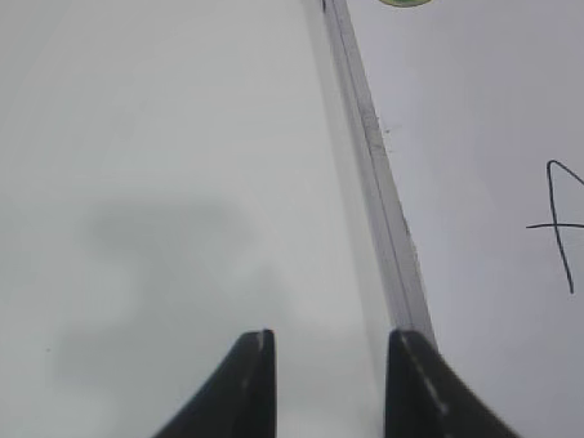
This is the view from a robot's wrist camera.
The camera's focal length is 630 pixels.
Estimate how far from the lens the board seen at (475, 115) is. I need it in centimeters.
Depth: 39.0 cm.
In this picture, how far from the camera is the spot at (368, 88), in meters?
Roughly 0.409 m.
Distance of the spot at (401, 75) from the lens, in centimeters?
The spot at (401, 75) sits about 41.5 cm away.
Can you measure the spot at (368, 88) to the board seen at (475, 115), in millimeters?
~71 mm
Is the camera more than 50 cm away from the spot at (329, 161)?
no
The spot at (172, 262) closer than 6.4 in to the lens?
no
